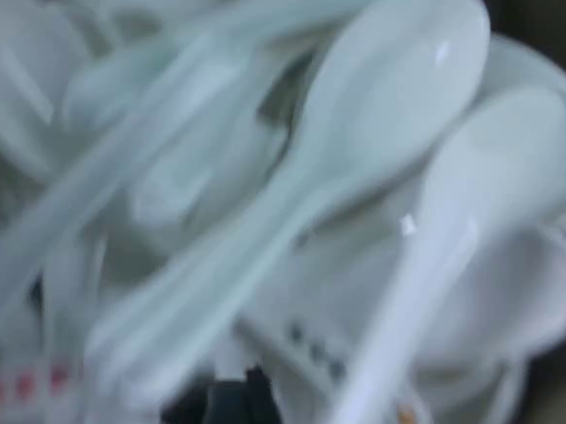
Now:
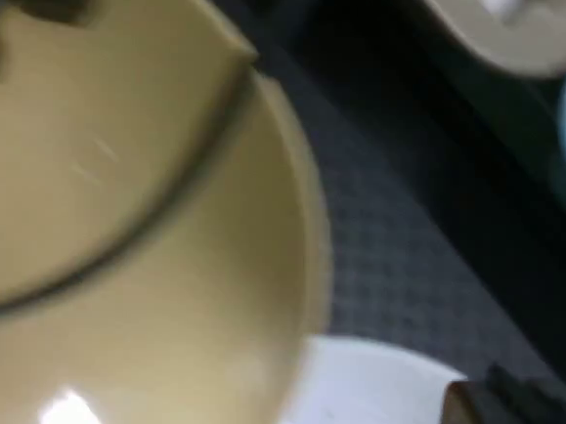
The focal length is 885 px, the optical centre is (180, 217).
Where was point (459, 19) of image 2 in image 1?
out of view
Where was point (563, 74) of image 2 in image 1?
out of view
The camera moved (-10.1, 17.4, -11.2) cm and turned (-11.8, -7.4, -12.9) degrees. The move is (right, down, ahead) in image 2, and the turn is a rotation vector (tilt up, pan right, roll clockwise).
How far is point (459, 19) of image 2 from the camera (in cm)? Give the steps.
Same point in image 1: out of view, so can't triangulate
Depth by eye ≈ 30.3 cm
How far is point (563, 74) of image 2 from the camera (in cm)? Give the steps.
Same point in image 1: out of view, so can't triangulate
Depth by eye ≈ 31.4 cm
